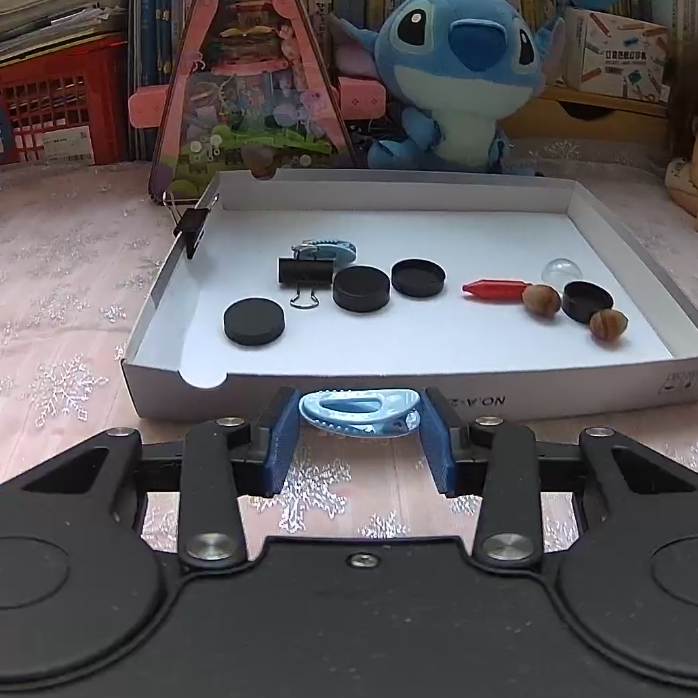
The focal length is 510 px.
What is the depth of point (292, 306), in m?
0.292
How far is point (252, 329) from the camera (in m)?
0.262
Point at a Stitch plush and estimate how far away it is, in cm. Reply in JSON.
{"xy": [454, 74], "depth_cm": 38.1}
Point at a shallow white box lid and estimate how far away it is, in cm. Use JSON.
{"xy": [637, 385], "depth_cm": 21.8}
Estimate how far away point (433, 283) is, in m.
0.307
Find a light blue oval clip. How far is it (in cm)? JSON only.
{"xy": [360, 410], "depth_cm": 14.2}
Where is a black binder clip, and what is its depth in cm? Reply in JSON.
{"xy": [303, 271], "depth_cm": 30.3}
